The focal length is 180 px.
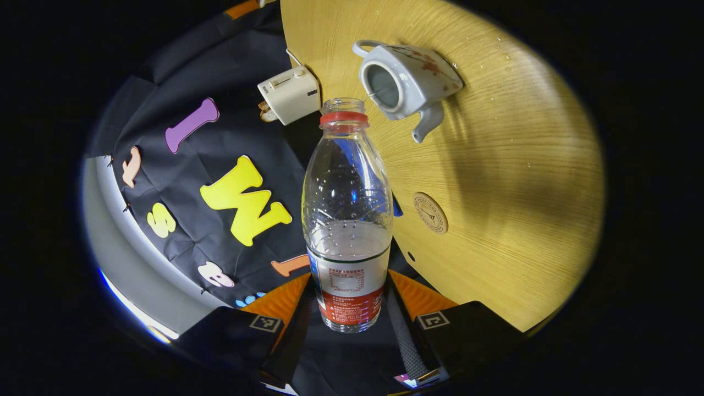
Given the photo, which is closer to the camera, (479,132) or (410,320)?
(410,320)

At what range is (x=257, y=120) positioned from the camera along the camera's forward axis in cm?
49.7

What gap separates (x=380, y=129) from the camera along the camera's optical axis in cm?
30.7

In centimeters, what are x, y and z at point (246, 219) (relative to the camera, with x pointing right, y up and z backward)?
(-39.9, -7.4, -58.4)

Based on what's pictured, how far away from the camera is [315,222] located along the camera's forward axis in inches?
3.72

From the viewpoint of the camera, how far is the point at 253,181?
1.806 feet

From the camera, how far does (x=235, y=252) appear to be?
632 mm

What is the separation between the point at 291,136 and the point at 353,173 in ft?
1.80

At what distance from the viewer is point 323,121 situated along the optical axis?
0.09m

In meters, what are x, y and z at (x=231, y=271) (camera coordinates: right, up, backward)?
(-0.595, -0.391, -0.659)

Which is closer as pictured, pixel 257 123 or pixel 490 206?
pixel 490 206

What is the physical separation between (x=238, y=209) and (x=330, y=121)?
639mm

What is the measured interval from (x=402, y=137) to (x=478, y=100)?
0.17 meters

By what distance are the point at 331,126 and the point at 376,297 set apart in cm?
13.1

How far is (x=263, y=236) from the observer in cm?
63.0

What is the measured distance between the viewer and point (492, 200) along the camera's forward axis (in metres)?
0.15

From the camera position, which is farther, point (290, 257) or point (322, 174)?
point (290, 257)

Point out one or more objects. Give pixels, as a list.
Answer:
- water bottle (348, 220)
- wooden table (511, 181)
